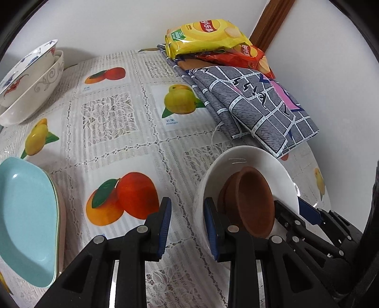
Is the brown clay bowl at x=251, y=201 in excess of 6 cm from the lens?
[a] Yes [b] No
a
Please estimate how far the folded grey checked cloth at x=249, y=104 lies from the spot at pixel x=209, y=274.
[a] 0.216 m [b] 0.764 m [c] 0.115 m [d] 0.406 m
a
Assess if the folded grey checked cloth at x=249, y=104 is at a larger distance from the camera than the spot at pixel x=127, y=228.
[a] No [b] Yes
b
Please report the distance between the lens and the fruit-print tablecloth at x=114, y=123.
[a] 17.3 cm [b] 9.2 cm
a
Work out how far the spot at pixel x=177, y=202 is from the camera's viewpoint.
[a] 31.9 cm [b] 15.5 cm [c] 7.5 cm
b
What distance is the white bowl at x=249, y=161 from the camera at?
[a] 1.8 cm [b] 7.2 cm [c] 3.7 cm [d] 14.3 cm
d
